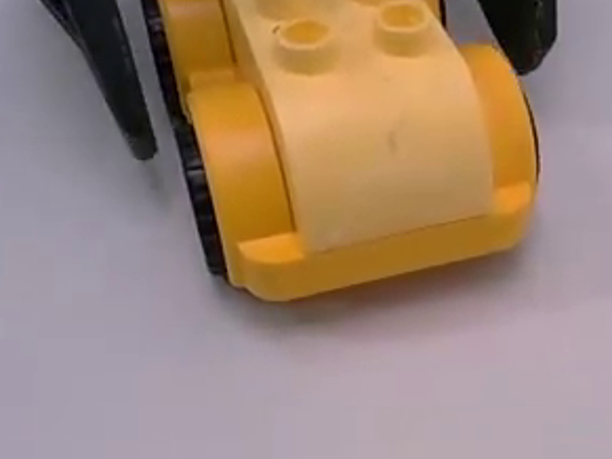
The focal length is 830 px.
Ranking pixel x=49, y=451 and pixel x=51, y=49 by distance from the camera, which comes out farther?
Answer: pixel x=51, y=49
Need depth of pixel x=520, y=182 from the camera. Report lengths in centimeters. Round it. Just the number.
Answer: 14
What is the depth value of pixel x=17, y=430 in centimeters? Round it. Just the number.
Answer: 14
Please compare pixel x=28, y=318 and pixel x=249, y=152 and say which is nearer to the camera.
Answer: pixel x=249, y=152
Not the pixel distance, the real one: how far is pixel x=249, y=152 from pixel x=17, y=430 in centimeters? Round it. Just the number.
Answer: 6
